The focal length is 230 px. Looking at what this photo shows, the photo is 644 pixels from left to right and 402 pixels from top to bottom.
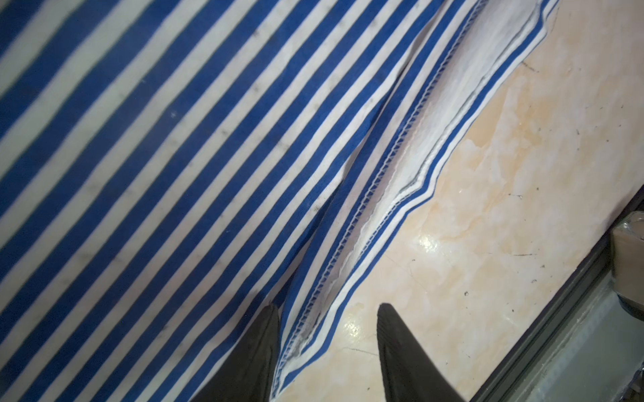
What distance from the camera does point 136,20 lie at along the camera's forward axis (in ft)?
0.213

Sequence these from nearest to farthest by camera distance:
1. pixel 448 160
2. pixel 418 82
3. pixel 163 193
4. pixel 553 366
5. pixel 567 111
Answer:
pixel 163 193
pixel 418 82
pixel 448 160
pixel 567 111
pixel 553 366

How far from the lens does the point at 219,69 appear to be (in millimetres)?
75

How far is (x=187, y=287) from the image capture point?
0.089 metres

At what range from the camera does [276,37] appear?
0.079 meters

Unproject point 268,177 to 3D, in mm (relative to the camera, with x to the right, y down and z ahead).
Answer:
(-22, -6, 90)

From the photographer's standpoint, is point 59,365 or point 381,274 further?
point 381,274

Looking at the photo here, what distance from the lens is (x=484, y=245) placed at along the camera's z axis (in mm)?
158

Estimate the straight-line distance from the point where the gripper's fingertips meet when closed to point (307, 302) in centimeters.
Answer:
1.4

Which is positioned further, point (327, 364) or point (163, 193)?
point (327, 364)

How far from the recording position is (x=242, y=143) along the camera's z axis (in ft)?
0.274

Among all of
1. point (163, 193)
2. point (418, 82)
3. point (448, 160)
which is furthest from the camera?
point (448, 160)

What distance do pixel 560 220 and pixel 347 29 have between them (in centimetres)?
23.2

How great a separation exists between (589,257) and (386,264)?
26.2 cm

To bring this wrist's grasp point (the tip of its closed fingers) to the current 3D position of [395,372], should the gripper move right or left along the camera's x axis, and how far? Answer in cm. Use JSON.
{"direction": "right", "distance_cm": 2.5}

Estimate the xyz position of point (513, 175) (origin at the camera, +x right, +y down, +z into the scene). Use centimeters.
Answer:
(12.6, -1.2, 15.0)

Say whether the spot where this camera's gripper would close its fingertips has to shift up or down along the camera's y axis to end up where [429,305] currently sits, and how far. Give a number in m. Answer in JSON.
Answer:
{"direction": "down", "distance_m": 0.019}

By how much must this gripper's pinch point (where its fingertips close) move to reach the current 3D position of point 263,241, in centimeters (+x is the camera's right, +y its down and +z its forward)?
(-2.5, -3.2, 0.2)

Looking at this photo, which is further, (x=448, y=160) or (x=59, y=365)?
(x=448, y=160)

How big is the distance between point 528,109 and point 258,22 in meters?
0.162

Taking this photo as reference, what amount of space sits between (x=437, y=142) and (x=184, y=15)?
114 millimetres

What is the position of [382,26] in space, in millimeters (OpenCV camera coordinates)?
(24, -64, 92)

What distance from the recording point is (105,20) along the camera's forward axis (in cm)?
6.3

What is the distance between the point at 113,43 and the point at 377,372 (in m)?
0.197

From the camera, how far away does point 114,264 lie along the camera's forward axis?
0.256ft

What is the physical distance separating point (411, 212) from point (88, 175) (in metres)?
0.133

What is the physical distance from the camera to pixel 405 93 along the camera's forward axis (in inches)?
4.05
